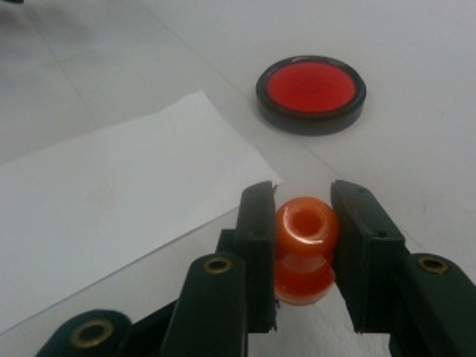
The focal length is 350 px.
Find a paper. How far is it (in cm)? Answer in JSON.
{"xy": [74, 211], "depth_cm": 17.7}
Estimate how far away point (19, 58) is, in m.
0.273
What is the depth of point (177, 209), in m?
0.175
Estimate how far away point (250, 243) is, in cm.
7.5
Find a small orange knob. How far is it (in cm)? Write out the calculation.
Pixel: (308, 227)
Edge pixels: (305, 304), (307, 197)
Apparent span = sqrt((307 - 305)**2 + (304 - 197)**2) = 107 px
Actual span ~ 3.0 cm
Depth = focal length * actual span / apparent span = 350 * 3.0 / 107 = 9.8 cm
